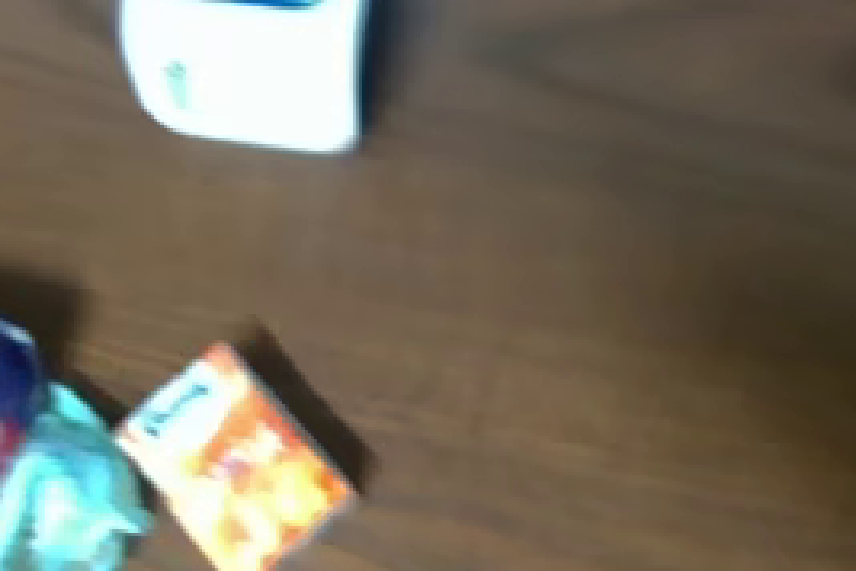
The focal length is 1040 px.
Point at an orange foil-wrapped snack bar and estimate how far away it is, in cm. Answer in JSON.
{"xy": [251, 485], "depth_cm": 35.9}
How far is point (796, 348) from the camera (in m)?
0.380
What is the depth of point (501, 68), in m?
0.425
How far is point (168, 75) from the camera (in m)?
0.387
